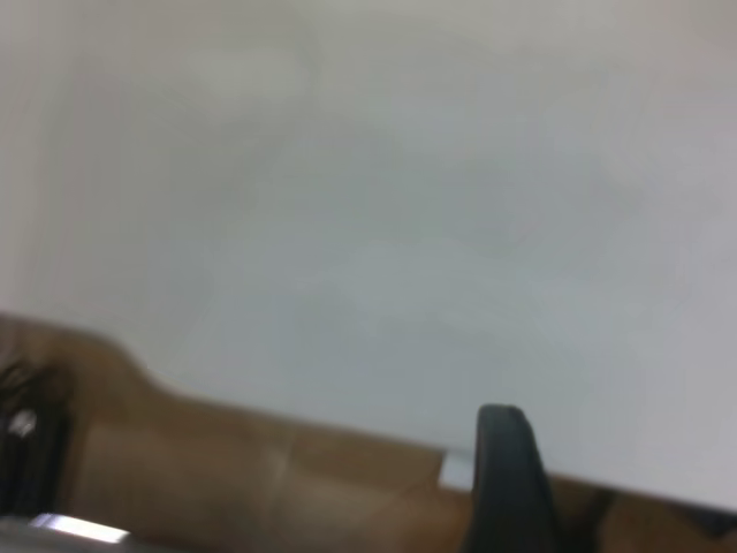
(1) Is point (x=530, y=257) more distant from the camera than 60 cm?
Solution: no
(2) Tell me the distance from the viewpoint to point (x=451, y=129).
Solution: 46.0 cm
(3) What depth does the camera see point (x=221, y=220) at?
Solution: 44.4 cm
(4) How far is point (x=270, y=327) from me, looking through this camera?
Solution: 42.5 cm
